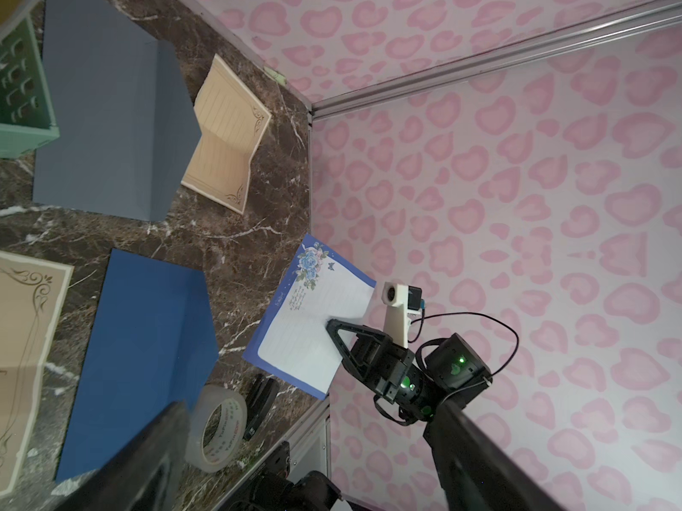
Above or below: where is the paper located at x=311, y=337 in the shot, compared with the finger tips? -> In the shot, the paper located at x=311, y=337 is above the finger tips.
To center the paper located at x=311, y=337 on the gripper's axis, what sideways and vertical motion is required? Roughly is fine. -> It's 1 millimeter left and 163 millimeters down in the gripper's frame.
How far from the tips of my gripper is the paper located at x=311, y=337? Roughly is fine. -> My estimate: 272 millimeters.
